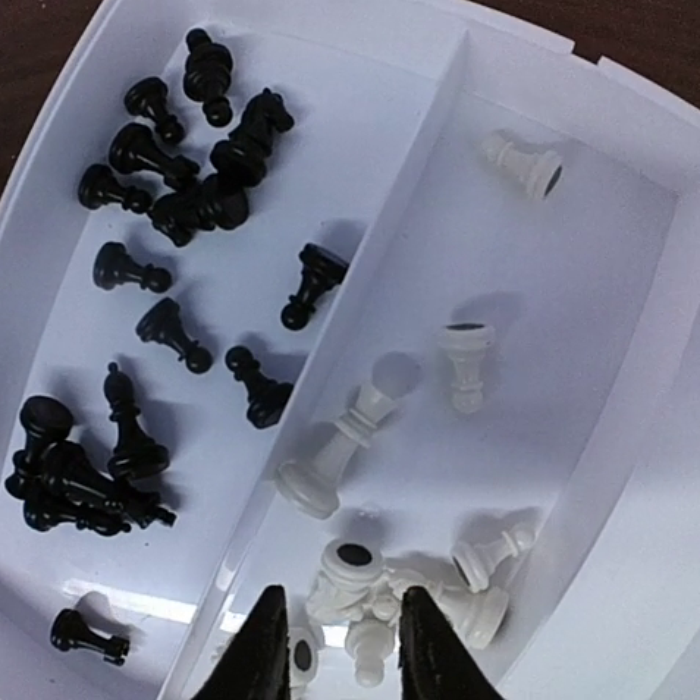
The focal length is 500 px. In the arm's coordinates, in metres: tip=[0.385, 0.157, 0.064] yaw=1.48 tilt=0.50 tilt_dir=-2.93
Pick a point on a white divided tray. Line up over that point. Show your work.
White divided tray: at (633, 429)
Where the gripper would land: (369, 538)
Error right in the image ≈ 0.070 m
Error up in the image ≈ 0.034 m
Image right, in the arm's axes = (cos(yaw), sin(yaw)) = (cos(1.48), sin(1.48)) = (0.091, 0.996)
Image up, in the arm's axes = (-sin(yaw), cos(yaw)) = (-0.996, 0.091)
Move = error right × image right + error up × image up = 0.070 × (0.091, 0.996) + 0.034 × (-0.996, 0.091) = (-0.027, 0.073) m
Goal = tip + move = (0.385, 0.157) + (-0.027, 0.073) = (0.358, 0.230) m
Distance to move = √((-0.027)² + 0.073²) = 0.078 m
Already lined up (within 0.02 m)? 0.078 ≥ 0.02, so no
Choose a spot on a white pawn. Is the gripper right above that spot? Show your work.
White pawn: at (539, 170)
Where the gripper would land: (369, 538)
Error right in the image ≈ 0.051 m
Error up in the image ≈ 0.104 m
Image right, in the arm's axes = (cos(yaw), sin(yaw)) = (cos(1.48), sin(1.48)) = (0.091, 0.996)
Image up, in the arm's axes = (-sin(yaw), cos(yaw)) = (-0.996, 0.091)
Move = error right × image right + error up × image up = 0.051 × (0.091, 0.996) + 0.104 × (-0.996, 0.091) = (-0.099, 0.060) m
Goal = tip + move = (0.385, 0.157) + (-0.099, 0.060) = (0.286, 0.217) m
Distance to move = √((-0.099)² + 0.060²) = 0.116 m
Lined up (within 0.02 m)? 0.116 ≥ 0.02, so no
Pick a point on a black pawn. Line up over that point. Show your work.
Black pawn: at (323, 270)
Where the gripper would land: (369, 538)
Error right in the image ≈ -0.009 m
Error up in the image ≈ 0.077 m
Image right, in the arm's axes = (cos(yaw), sin(yaw)) = (cos(1.48), sin(1.48)) = (0.091, 0.996)
Image up, in the arm's axes = (-sin(yaw), cos(yaw)) = (-0.996, 0.091)
Move = error right × image right + error up × image up = -0.009 × (0.091, 0.996) + 0.077 × (-0.996, 0.091) = (-0.078, -0.002) m
Goal = tip + move = (0.385, 0.157) + (-0.078, -0.002) = (0.307, 0.155) m
Distance to move = √((-0.078)² + (-0.002)²) = 0.078 m
Already lined up (within 0.02 m)? 0.078 ≥ 0.02, so no
